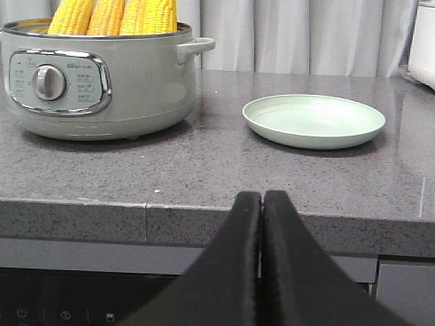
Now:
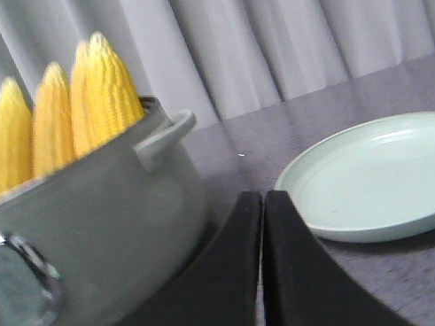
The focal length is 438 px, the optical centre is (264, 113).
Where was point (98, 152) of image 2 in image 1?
[153, 38]
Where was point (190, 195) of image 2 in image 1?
[189, 90]
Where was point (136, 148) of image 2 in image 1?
[177, 45]
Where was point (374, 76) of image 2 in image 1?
[326, 77]
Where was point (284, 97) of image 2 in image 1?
[257, 68]
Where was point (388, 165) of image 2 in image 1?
[314, 120]
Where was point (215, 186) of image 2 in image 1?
[194, 102]
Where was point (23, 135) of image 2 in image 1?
[86, 13]
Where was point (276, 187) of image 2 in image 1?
[243, 107]
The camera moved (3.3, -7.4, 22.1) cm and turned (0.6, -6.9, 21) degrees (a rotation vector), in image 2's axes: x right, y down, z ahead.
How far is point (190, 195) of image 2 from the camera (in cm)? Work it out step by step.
Match in image 1: (189, 90)
Lens distortion: small
With the camera's turn undone = (189, 90) rotated by (-0.6, 6.9, -21) degrees = (239, 113)
Shift in y = 113 - 195 = -82 px
Pixels from centre = 113 - 113 = 0 px
Depth = (focal length · move down - pixels from centre · move ahead) / shift = (438 · (-7.4) - 0 · 22.1) / (-82) = (-3241.2 - 0) / (-82) = -3241.2 / (-82) = 39.5 cm
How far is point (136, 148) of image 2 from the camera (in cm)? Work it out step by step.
Match in image 1: (177, 45)
Lens distortion: small
With the camera's turn undone = (177, 45) rotated by (-0.6, 6.9, -21) degrees = (212, 76)
Shift in x = 212 - 136 = 76 px
Pixels from centre = 212 - 264 = -52 px
Depth = (focal length · move right - pixels from centre · move ahead) / shift = (438 · 3.3 - (-52) · 22.1) / 76 = (1445.4 - (-1149.2)) / 76 = 2594.6 / 76 = 34.1 cm
